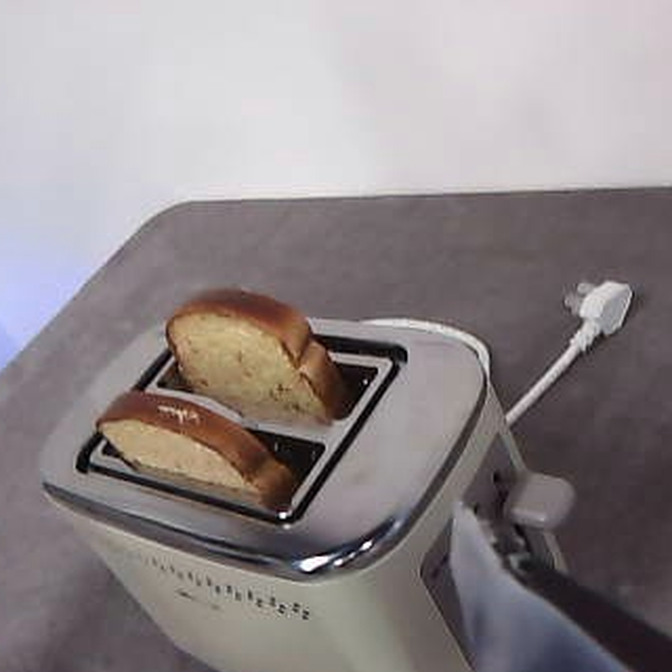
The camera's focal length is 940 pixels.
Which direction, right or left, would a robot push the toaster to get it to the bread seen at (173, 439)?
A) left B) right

A

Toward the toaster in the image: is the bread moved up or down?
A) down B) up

A

